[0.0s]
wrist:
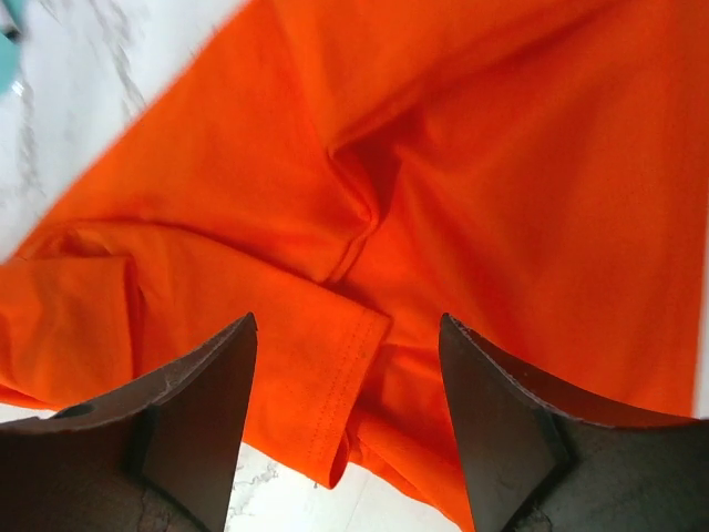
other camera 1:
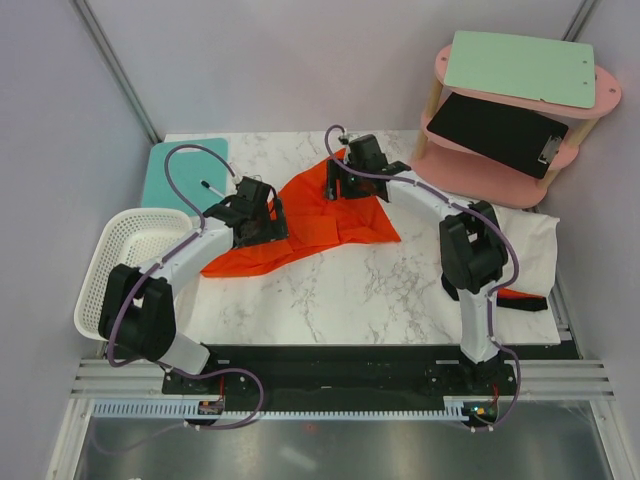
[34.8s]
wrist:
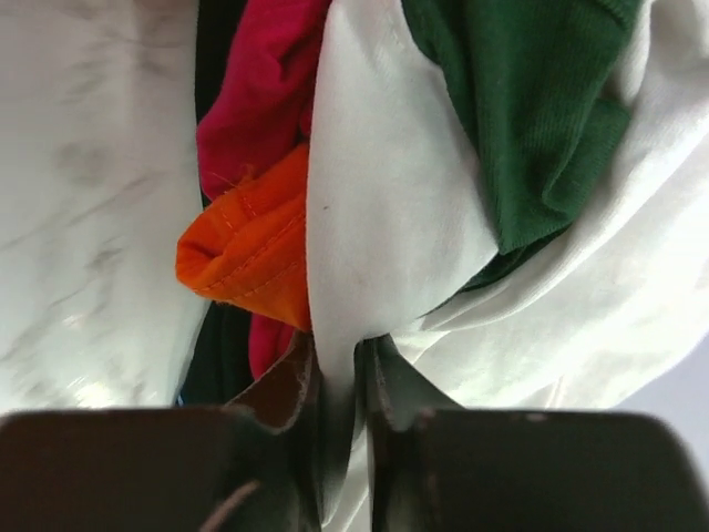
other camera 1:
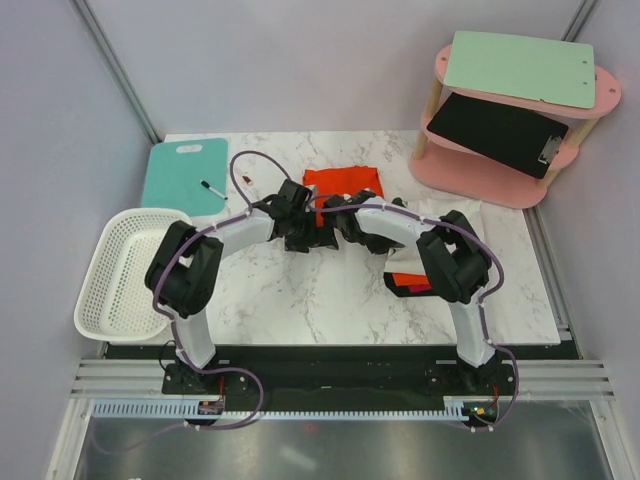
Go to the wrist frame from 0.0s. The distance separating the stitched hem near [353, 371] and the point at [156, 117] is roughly 7.4 in.
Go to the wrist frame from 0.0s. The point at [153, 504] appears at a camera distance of 2.9 in.
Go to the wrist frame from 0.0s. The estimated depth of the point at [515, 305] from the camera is 8.1 in.
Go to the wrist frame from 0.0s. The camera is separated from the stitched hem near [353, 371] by 8.7 in.
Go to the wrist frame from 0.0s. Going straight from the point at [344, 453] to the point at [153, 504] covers 6.7 in.
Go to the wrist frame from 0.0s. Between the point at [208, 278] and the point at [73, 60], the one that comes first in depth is the point at [208, 278].
